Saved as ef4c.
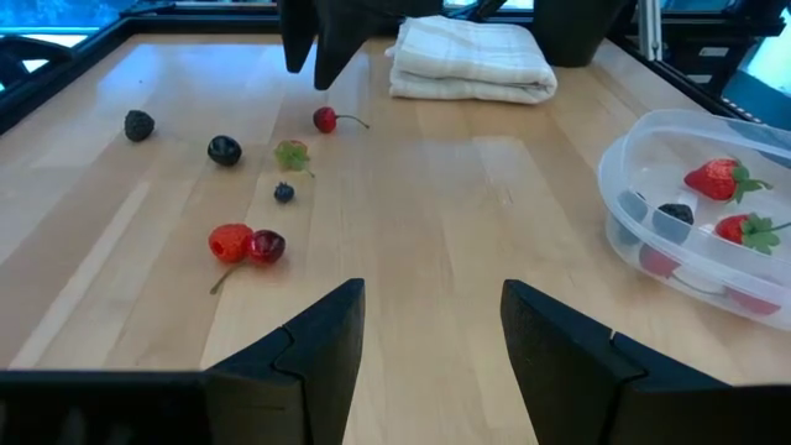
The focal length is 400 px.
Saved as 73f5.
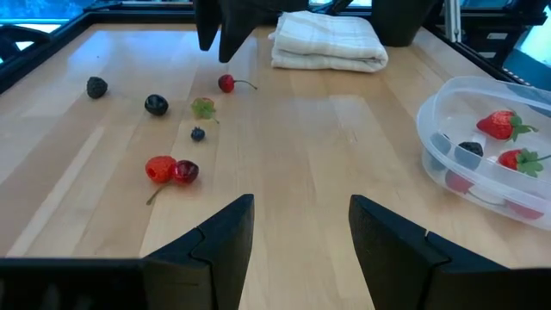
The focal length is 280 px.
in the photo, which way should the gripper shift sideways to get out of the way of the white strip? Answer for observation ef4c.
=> right
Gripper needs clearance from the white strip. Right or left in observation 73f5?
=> right
